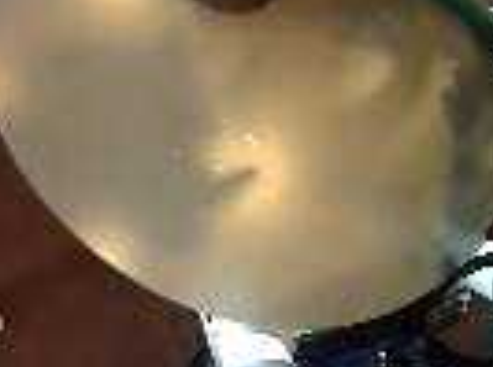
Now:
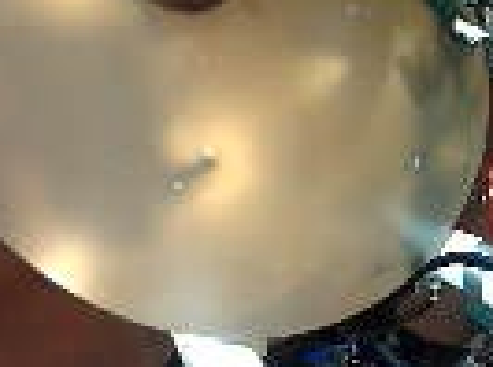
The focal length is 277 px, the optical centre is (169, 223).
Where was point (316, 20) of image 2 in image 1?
[355, 26]
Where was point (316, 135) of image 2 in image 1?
[354, 134]
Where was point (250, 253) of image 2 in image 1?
[287, 246]
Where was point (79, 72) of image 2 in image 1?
[135, 66]
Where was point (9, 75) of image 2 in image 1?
[69, 67]
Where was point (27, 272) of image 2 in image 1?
[65, 263]
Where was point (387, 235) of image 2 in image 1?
[421, 234]
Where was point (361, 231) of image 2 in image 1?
[395, 232]
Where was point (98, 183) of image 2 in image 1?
[147, 169]
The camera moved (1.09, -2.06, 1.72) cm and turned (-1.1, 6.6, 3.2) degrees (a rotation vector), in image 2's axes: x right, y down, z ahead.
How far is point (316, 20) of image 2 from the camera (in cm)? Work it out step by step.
Same point in image 1: (355, 26)
Lens distortion: too large to triangulate
Estimated depth ≈ 24.3 cm
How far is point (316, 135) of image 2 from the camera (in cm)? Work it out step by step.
Same point in image 1: (354, 134)
Lens distortion: too large to triangulate
Estimated depth ≈ 27.6 cm
